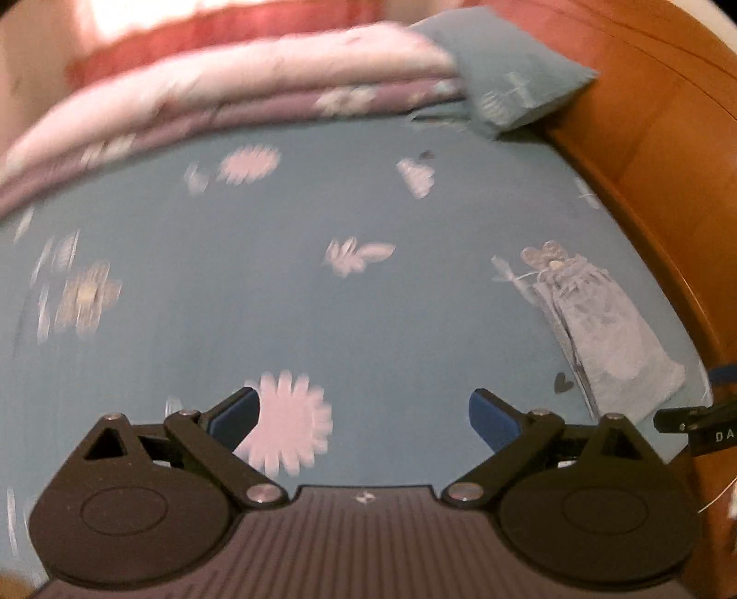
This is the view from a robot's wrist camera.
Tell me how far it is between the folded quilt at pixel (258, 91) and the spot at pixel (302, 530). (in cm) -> Around 97.9 centimeters.
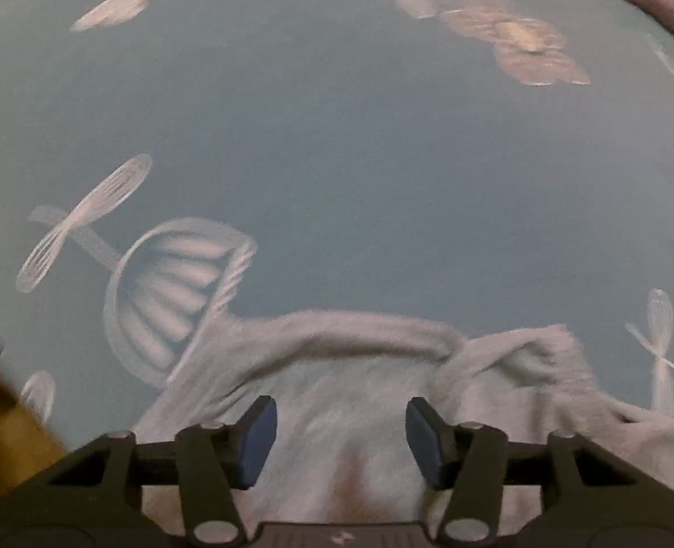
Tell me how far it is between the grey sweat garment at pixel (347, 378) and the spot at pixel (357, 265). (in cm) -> Around 7.1 centimeters.
